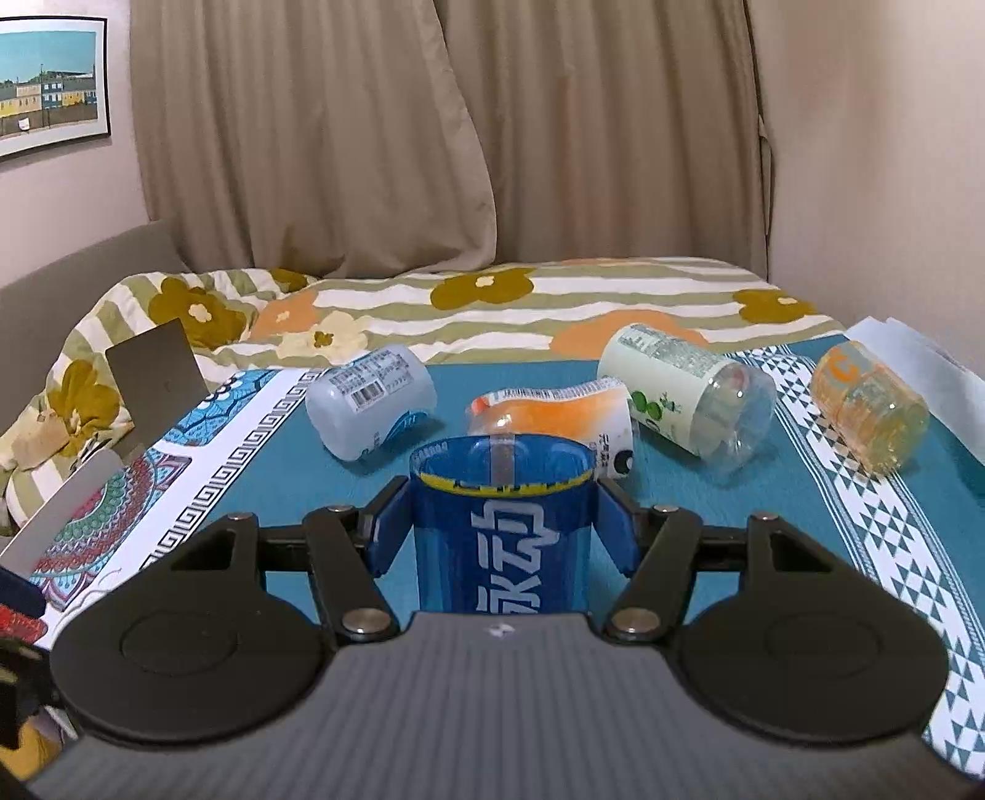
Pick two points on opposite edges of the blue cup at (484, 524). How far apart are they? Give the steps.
True size: about 5.0 cm
Edges: (414, 524), (591, 524)
Apparent size = 591 - 414 = 177 px
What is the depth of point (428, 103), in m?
1.182
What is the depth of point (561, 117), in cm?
127.7
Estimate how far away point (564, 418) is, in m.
0.233
